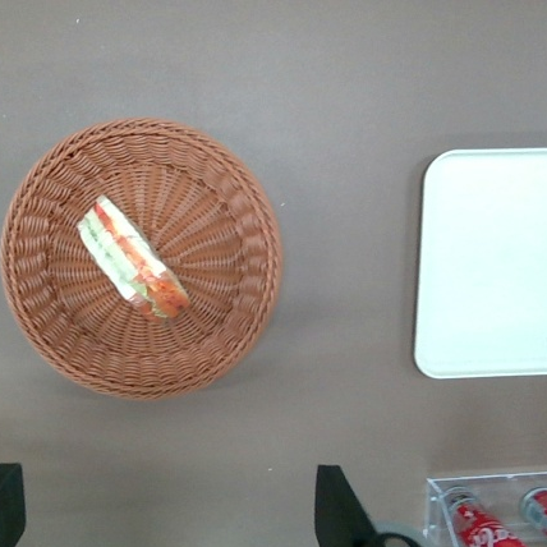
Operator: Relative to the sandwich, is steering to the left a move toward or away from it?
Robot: Toward.
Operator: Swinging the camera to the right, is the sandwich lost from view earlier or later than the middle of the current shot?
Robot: Earlier.
